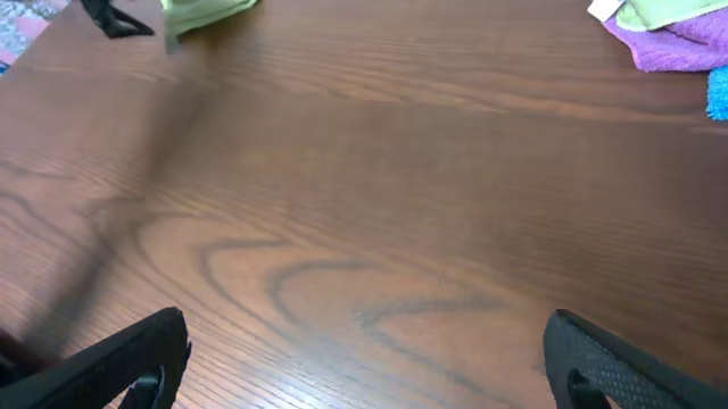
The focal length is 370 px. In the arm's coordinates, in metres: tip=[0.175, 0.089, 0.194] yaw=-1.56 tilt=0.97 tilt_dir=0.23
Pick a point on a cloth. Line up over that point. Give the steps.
Cloth: pixel (717, 109)
Spot straight below the gripper: (446, 382)
Offset right in the picture ≈ 0.230 m
Offset up in the picture ≈ 0.190 m
Picture right, in the arm's axes = (cos(yaw), sin(yaw)) = (cos(-1.56), sin(-1.56)) = (0.011, -1.000)
Picture up, in the arm's axes = (-sin(yaw), cos(yaw)) = (1.000, 0.011)
Move = offset right × picture right + offset up × picture up = 0.230 × (0.011, -1.000) + 0.190 × (1.000, 0.011) = (0.193, -0.228) m
New position = tip + move = (0.175, 0.089) + (0.193, -0.228) = (0.368, -0.139) m
Length of the move = √(0.193² + (-0.228)²) = 0.299 m
Already lined up (within 0.02 m)? 0.299 ≥ 0.02, so no
